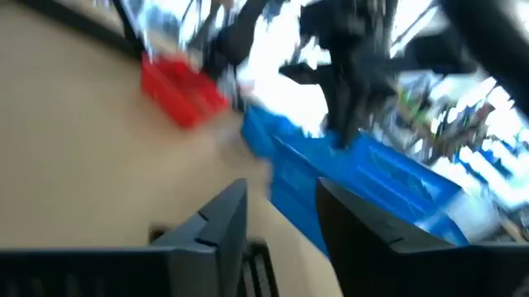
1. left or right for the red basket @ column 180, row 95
left
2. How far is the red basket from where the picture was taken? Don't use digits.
forty-five centimetres
